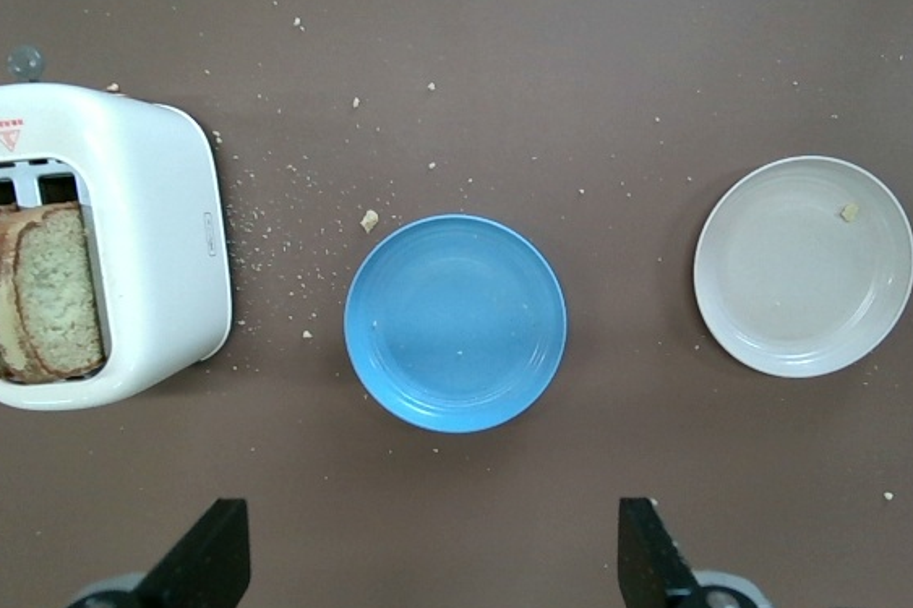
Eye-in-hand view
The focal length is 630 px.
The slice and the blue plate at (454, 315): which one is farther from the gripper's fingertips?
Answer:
The blue plate
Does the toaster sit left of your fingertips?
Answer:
Yes
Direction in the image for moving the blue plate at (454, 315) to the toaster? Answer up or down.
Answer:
Up
